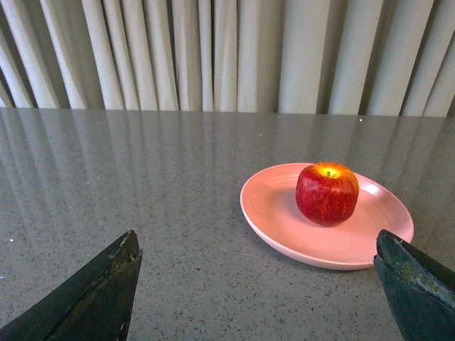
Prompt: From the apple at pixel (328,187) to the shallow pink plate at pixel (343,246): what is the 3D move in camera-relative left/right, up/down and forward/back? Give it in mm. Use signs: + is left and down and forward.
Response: -21, +66, +9

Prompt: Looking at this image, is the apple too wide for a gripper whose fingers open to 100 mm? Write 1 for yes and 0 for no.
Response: 0

